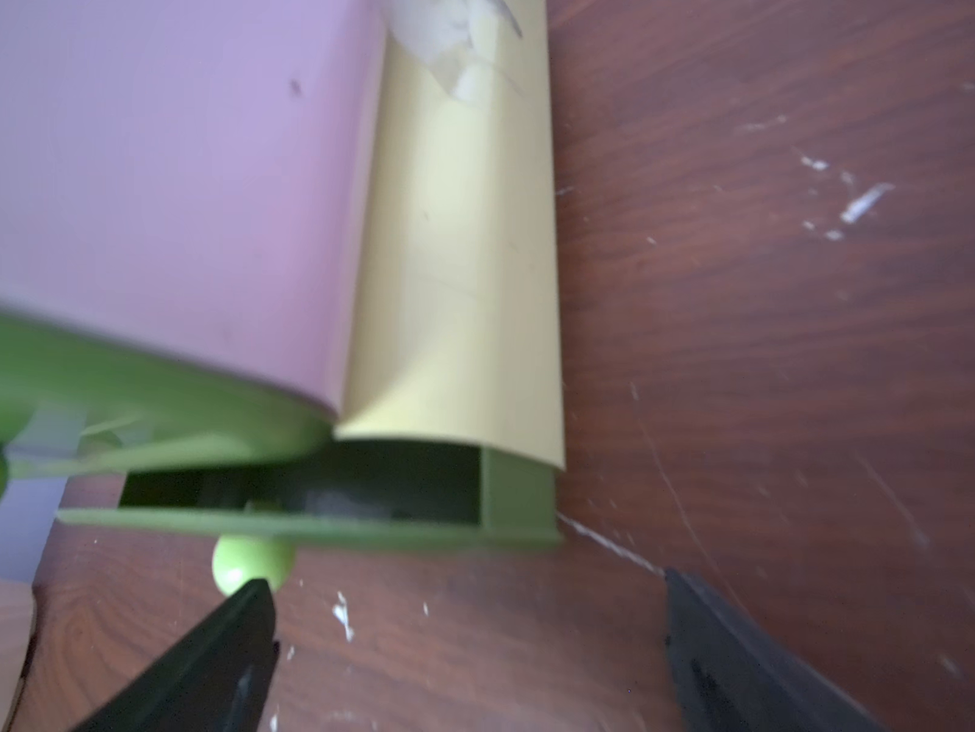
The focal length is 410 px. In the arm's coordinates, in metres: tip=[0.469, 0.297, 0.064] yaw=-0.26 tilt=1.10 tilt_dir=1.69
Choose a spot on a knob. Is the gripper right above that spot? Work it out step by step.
Knob: at (250, 562)
Spot straight below the gripper: (524, 603)
Offset right in the picture ≈ -0.077 m
Offset up in the picture ≈ 0.010 m
Picture right, in the arm's axes = (cos(yaw), sin(yaw)) = (cos(-0.26), sin(-0.26)) = (0.966, -0.257)
Picture up, in the arm's axes = (-sin(yaw), cos(yaw)) = (0.257, 0.966)
Move = offset right × picture right + offset up × picture up = -0.077 × (0.966, -0.257) + 0.010 × (0.257, 0.966) = (-0.072, 0.029) m
Target = tip + move = (0.469, 0.297) + (-0.072, 0.029) = (0.397, 0.326) m
Distance to move = √((-0.072)² + 0.029²) = 0.078 m
Lined up (within 0.02 m)? 0.078 ≥ 0.02, so no
